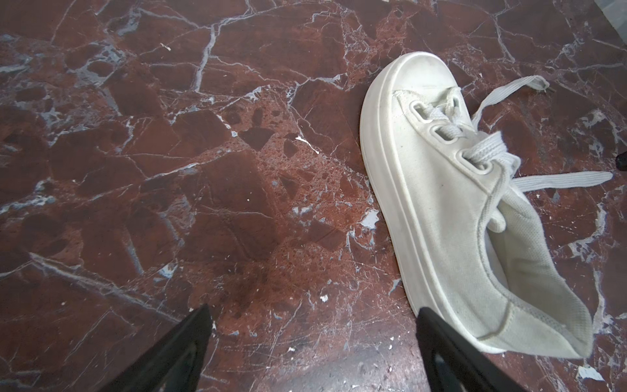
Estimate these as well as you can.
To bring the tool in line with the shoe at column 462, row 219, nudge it right.
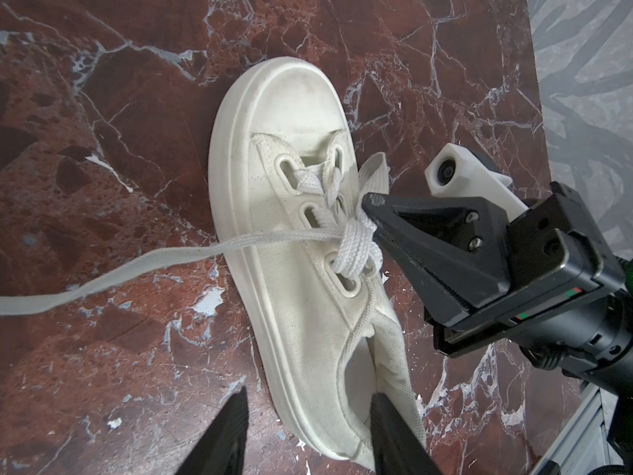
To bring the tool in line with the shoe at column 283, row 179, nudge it left.
